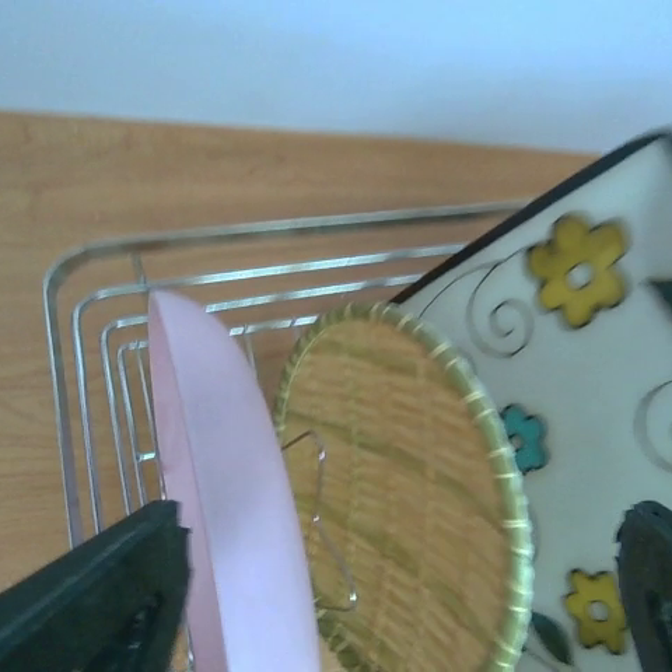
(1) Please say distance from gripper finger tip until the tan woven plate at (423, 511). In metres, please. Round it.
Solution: 0.14 m
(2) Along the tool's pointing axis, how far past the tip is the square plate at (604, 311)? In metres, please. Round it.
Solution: 0.14 m
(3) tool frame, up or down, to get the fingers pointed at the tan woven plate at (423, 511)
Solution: down
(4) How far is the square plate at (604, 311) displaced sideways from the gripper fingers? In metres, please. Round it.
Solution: right by 0.09 m
